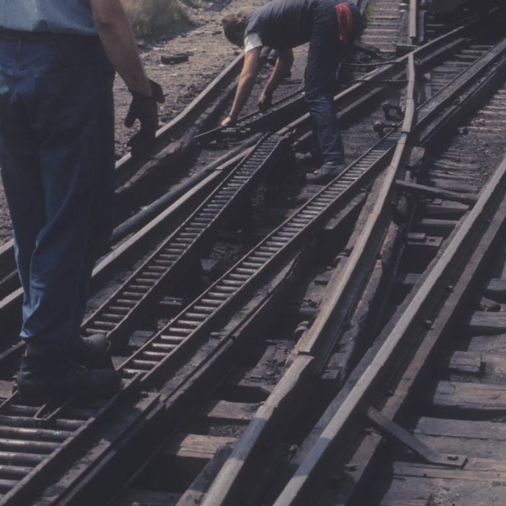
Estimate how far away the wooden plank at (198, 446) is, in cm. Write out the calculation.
Edges: (169, 444), (231, 449)
Physical span ≈ 21.4 cm
Span in the image = √((231 - 169)² + (449 - 444)²) = 62 px
Focal length ≈ 1170 px
Depth = focal length · physical span / span in the image = 1170 · 21.4 / 62 = 403.8 cm
